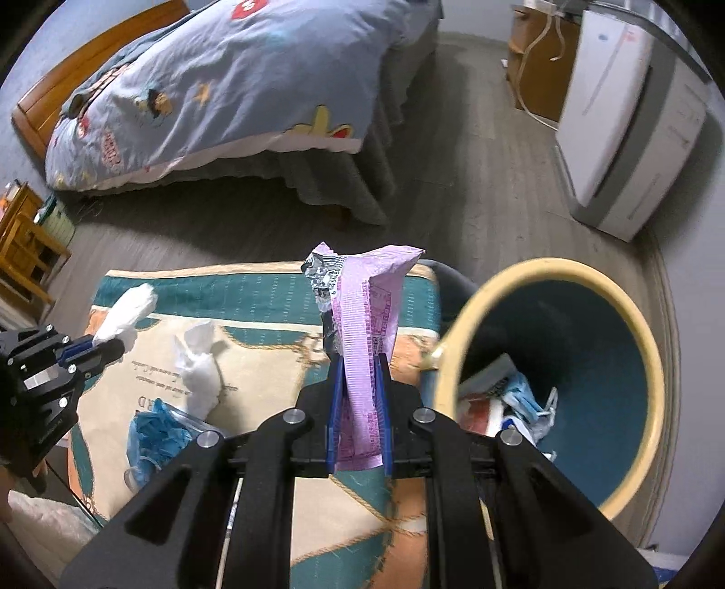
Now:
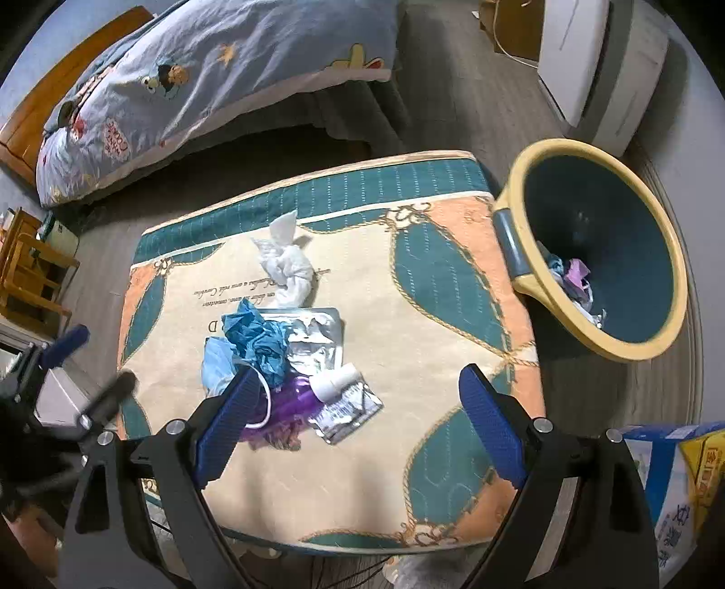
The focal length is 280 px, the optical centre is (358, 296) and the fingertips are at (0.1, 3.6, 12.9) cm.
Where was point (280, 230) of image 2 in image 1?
[197, 337]
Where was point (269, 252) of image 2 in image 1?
[181, 361]
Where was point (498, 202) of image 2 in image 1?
[439, 345]
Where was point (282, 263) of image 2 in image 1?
[191, 375]
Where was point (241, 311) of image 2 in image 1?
[154, 410]
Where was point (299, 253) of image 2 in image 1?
[210, 366]
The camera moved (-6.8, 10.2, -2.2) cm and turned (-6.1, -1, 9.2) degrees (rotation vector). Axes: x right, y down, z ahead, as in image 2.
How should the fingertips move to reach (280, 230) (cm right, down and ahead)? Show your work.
Match in image 1: (197, 337)
Lens distortion: too large to triangulate
Estimated depth ≈ 25.7 cm
Right of the camera ≈ -7.6 cm
Down from the camera ≈ -6.4 cm
From the fingertips = (right, down, depth) − fingertips = (-7.6, -6.4, 25.7) − (0.1, 3.6, 12.9) = (-7.7, -10.0, 12.8) cm
Would closing now pinch that exact spot? no
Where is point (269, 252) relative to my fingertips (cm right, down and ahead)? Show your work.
Match in image 1: (181, 361)
Lens distortion: too large to triangulate
Estimated depth ≈ 24.6 cm
Right of the camera ≈ -8.2 cm
Down from the camera ≈ -4.1 cm
From the fingertips = (right, down, depth) − fingertips = (-8.2, -4.1, 24.6) − (0.1, 3.6, 12.9) = (-8.3, -7.7, 11.7) cm
Would closing now pinch that exact spot? no
